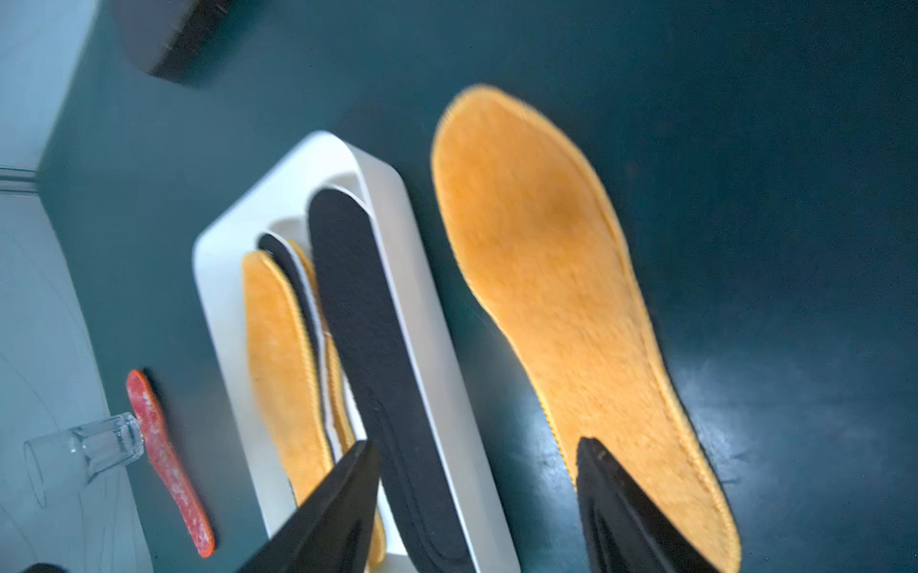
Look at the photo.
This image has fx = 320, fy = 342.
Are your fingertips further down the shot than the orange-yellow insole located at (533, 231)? Yes.
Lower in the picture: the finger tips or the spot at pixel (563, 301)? The finger tips.
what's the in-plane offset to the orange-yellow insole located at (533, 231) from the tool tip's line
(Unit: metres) Right: 0.026 m, up: 0.041 m.
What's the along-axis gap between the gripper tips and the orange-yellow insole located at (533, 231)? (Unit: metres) 0.079 m.
